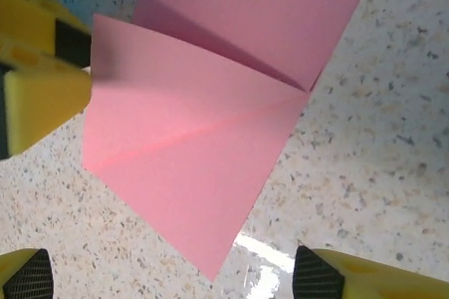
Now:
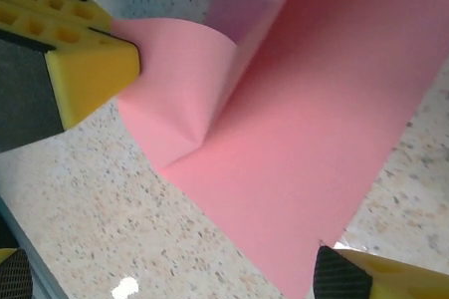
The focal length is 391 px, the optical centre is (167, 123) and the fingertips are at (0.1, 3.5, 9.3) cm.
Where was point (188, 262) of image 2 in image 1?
[110, 253]
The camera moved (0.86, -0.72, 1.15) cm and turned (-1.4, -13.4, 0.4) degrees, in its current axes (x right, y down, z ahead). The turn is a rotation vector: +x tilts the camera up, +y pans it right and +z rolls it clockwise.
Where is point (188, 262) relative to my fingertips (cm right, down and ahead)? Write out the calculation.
Match in image 1: (110, 253)
Lens distortion: small
Corrected for the turn = (110, 253) rotated by (1.4, 13.4, -0.4) degrees = (203, 242)
Disparity in y = 242 - 262 = -20 px
Pixels from centre = 242 - 123 = 119 px
Depth = (focal length * move down - pixels from centre * move ahead) / disparity = (391 * (-0.72) - 119 * 1.15) / (-20) = (-281.52 - 136.85) / (-20) = -418.37 / (-20) = 20.9 cm
Right of the camera = (x - centre x) * depth / focal length = (188 - 167) * 20.9 / 391 = 1.1 cm
Down from the camera = (y - centre y) * depth / focal length = (262 - 123) * 20.9 / 391 = 7.4 cm
Offset = (right, down, depth) - fingertips = (1.1, 7.4, 20.9) - (0.1, 3.5, 9.3) = (1.0, 3.9, 11.6) cm
Is that point where the fingertips would close? no
